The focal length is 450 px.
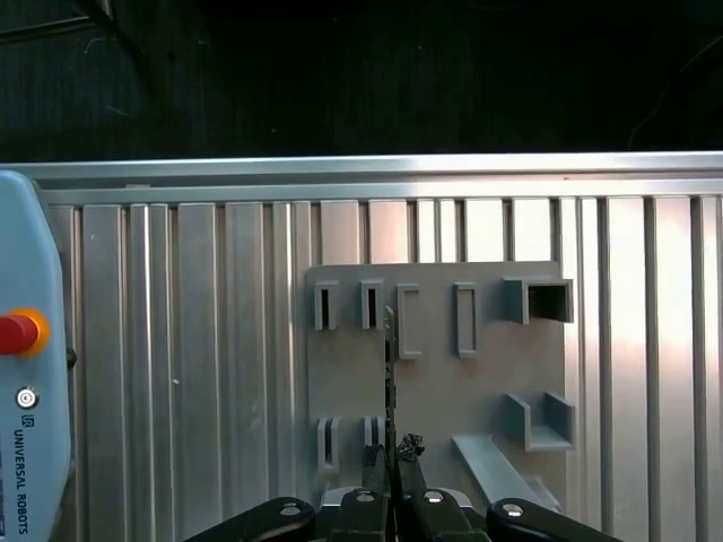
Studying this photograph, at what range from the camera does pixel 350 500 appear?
11.1 centimetres

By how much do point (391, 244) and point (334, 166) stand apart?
79 millimetres

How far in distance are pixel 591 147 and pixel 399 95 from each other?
0.52 metres

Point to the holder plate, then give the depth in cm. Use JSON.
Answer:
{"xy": [435, 385], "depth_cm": 36.4}

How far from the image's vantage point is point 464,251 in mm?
371

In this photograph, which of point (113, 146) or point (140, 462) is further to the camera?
point (113, 146)

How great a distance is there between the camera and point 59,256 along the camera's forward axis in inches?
13.45

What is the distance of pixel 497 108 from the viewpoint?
1.16 metres

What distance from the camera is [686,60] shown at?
1.16 metres

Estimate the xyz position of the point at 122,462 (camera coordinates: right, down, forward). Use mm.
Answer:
(-199, 156, 372)

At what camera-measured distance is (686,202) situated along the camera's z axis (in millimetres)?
371

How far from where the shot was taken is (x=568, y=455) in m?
0.37

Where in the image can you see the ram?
(390, 361)

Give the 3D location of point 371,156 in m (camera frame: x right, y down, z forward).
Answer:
(0.009, -0.100, 0.371)

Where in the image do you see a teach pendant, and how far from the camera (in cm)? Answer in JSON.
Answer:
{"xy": [23, 374], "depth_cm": 33.4}

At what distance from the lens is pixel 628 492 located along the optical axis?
1.210 ft

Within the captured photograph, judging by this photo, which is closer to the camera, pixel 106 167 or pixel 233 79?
pixel 106 167

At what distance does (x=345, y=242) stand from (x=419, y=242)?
0.201ft

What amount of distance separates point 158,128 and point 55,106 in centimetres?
28.6
